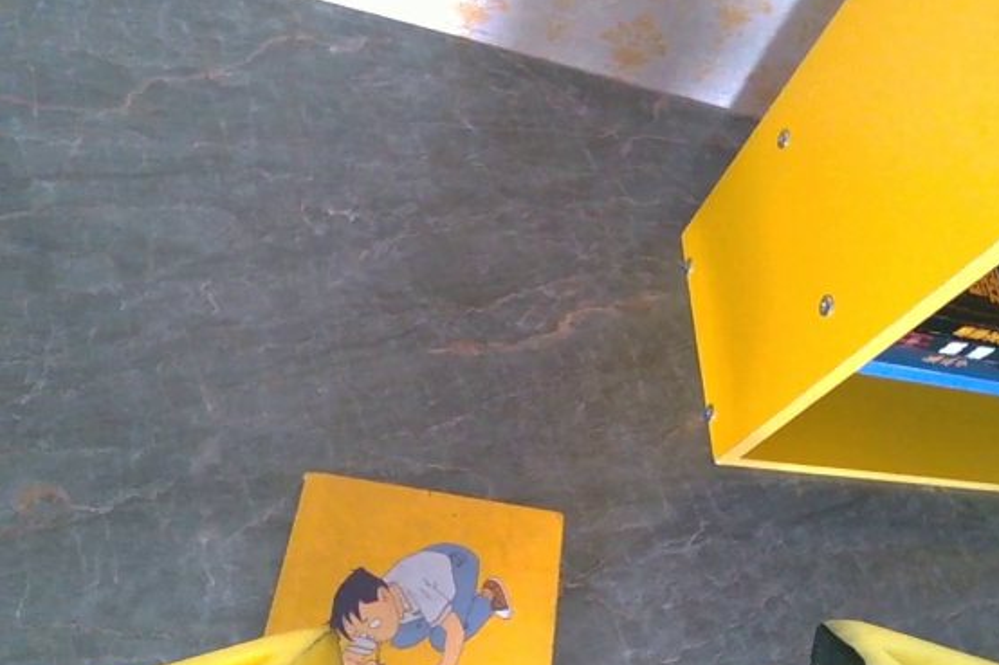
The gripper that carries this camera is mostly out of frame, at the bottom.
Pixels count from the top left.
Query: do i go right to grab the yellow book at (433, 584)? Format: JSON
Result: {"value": false}
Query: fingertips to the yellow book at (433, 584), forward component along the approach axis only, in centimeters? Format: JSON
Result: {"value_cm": 22.3}
